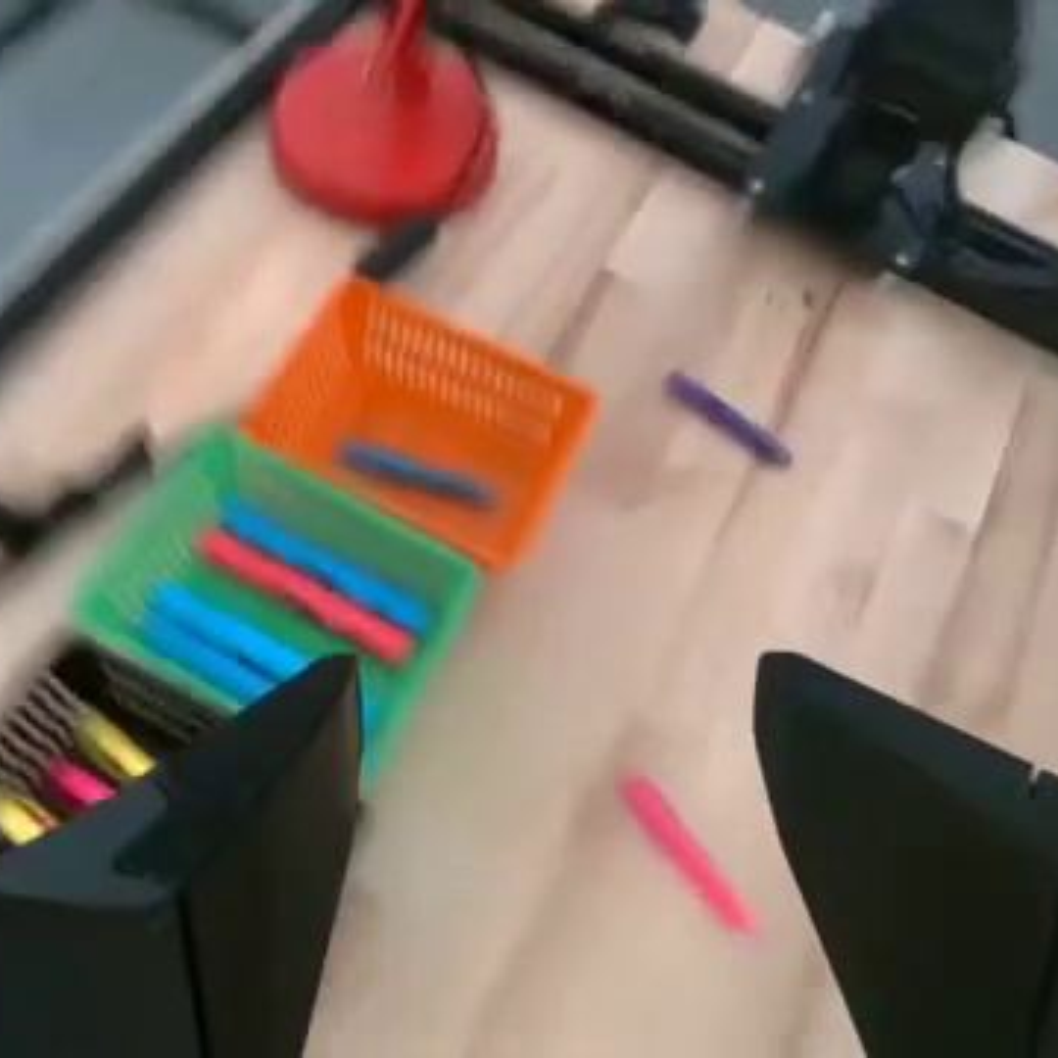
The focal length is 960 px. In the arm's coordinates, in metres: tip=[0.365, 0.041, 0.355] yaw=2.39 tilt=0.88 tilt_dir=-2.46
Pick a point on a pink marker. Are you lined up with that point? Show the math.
Pink marker: pixel (645, 797)
Going straight down, the gripper lands at: (381, 982)
Offset right in the picture ≈ 0.124 m
Offset up in the picture ≈ 0.083 m
Picture right, in the arm's axes = (cos(yaw), sin(yaw)) = (cos(2.39), sin(2.39)) = (-0.731, 0.683)
Picture up, in the arm's axes = (-sin(yaw), cos(yaw)) = (-0.683, -0.731)
Move = offset right * picture right + offset up * picture up = 0.124 * (-0.731, 0.683) + 0.083 * (-0.683, -0.731) = (-0.147, 0.024) m
Target = tip + move = (0.365, 0.041) + (-0.147, 0.024) = (0.218, 0.065) m
Distance to move = sqrt((-0.147)^2 + 0.024^2) = 0.149 m
Lined up (within 0.02 m)? 0.149 >= 0.02, so no
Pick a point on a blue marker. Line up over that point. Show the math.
Blue marker: pixel (398, 603)
Going straight down, the gripper lands at: (381, 982)
Offset right in the picture ≈ -0.002 m
Offset up in the picture ≈ 0.169 m
Picture right, in the arm's axes = (cos(yaw), sin(yaw)) = (cos(2.39), sin(2.39)) = (-0.731, 0.683)
Picture up, in the arm's axes = (-sin(yaw), cos(yaw)) = (-0.683, -0.731)
Move = offset right * picture right + offset up * picture up = -0.002 * (-0.731, 0.683) + 0.169 * (-0.683, -0.731) = (-0.114, -0.125) m
Target = tip + move = (0.365, 0.041) + (-0.114, -0.125) = (0.251, -0.084) m
Distance to move = sqrt((-0.114)^2 + (-0.125)^2) = 0.169 m
Lined up to begin with (within 0.02 m)? 0.169 >= 0.02, so no
